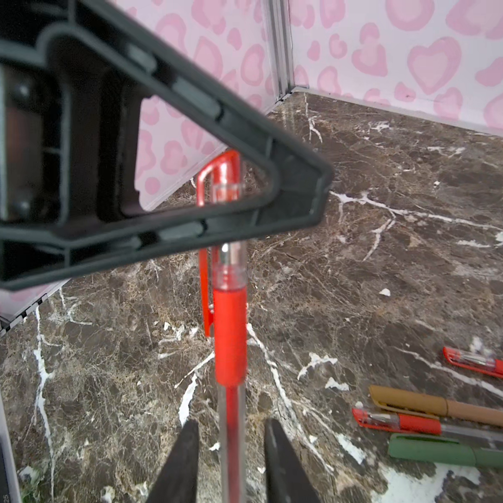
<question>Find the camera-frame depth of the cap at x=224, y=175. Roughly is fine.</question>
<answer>7 cm</answer>
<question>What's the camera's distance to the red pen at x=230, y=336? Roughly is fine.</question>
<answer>9 cm</answer>
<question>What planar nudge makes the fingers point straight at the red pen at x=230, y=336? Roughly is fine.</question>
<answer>right 0 cm / up 3 cm</answer>
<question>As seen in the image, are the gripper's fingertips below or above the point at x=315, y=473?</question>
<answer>above</answer>
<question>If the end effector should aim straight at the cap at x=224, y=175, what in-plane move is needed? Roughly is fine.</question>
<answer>left 0 cm / up 7 cm</answer>
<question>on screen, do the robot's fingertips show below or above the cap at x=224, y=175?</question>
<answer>below</answer>
